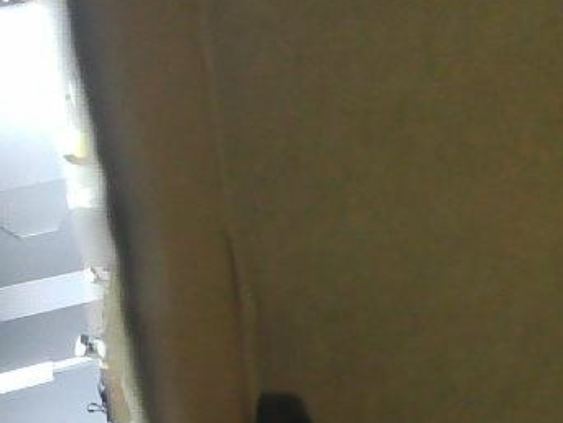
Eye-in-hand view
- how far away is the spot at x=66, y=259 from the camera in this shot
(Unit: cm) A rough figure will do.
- 452 cm.
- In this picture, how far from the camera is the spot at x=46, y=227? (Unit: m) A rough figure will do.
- 4.41 m.
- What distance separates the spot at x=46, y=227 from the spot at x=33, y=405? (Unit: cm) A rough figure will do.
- 99 cm.
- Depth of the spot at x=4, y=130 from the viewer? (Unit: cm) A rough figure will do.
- 413 cm.
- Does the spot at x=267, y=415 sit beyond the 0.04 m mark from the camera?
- Yes.
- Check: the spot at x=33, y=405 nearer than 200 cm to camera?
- No.
